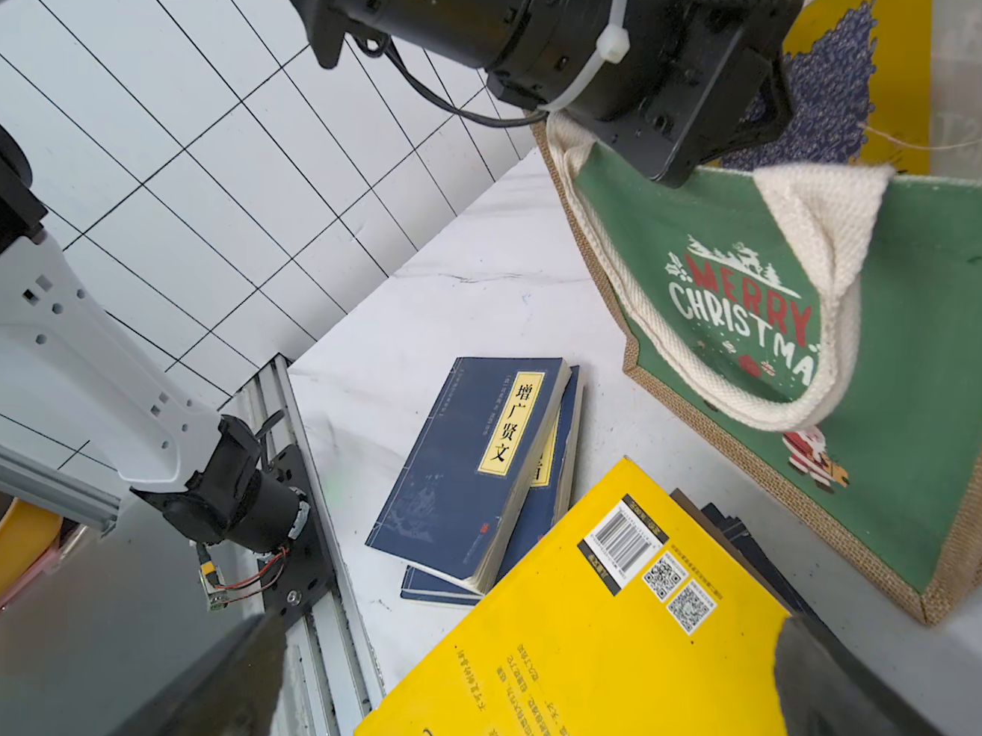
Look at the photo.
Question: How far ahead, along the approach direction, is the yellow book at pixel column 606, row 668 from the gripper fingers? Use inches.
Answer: About 3.3 inches

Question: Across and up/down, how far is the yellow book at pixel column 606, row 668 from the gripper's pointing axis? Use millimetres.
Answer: 35 millimetres to the right, 135 millimetres down

